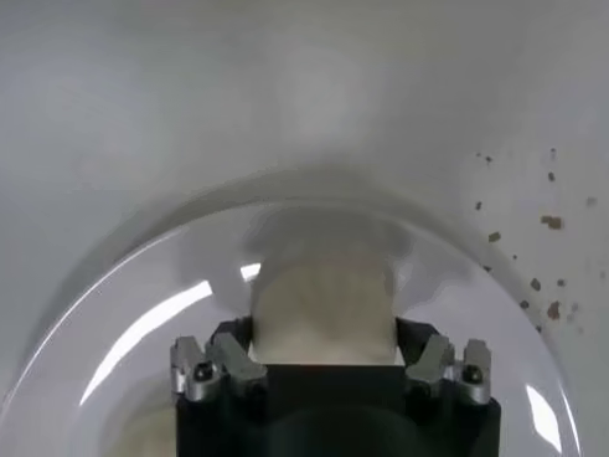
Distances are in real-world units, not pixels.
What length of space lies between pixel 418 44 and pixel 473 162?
8.4 cm

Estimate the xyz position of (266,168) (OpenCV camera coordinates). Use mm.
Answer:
(-23, -36, 247)

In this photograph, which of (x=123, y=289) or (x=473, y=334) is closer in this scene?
(x=123, y=289)

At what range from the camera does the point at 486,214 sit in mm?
259

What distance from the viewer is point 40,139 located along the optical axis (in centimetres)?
23.5

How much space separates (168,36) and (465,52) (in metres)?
0.191

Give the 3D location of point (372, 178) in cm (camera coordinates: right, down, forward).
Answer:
(4.2, -3.1, 25.3)

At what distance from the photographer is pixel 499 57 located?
0.882 feet

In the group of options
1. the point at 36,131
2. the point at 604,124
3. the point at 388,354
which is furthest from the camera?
the point at 604,124

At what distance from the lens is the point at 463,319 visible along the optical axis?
9.36 inches

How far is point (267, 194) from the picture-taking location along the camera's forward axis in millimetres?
246

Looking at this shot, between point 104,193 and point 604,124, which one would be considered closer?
point 104,193

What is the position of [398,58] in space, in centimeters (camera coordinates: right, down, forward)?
(6.1, -10.9, 26.1)

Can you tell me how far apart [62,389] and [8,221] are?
0.326ft

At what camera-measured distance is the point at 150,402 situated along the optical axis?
222mm

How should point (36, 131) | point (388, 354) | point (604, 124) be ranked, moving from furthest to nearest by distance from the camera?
point (604, 124) > point (36, 131) > point (388, 354)

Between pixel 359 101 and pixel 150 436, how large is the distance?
0.226 metres

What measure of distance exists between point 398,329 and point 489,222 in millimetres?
96

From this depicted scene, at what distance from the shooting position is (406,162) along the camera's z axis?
256mm

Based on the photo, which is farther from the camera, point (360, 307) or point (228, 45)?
point (228, 45)

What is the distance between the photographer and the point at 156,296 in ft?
0.716

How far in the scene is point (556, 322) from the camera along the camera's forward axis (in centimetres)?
25.8

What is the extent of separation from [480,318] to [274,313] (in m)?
0.120
